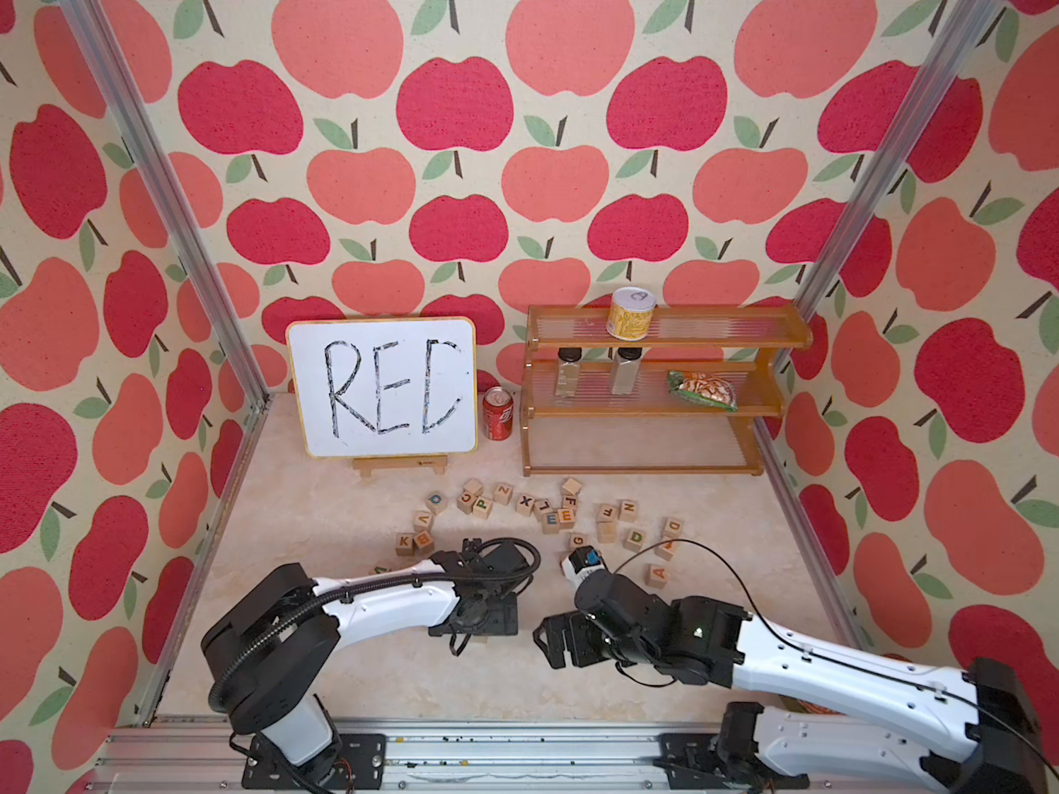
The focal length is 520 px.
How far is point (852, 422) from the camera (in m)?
0.943
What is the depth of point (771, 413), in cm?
98.4
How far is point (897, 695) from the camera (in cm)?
44.6
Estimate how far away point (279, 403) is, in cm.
123.0
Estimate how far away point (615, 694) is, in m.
0.819
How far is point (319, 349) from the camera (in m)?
0.955
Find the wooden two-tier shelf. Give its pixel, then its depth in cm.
(690, 397), 96.5 cm
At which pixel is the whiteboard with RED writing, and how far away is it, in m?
(372, 387), 0.992 m
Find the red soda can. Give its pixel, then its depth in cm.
(498, 405), 106.6 cm
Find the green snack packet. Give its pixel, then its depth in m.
(714, 391), 0.952 m
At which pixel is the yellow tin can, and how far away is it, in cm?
(628, 321), 88.3 cm
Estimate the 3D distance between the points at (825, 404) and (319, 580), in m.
1.004
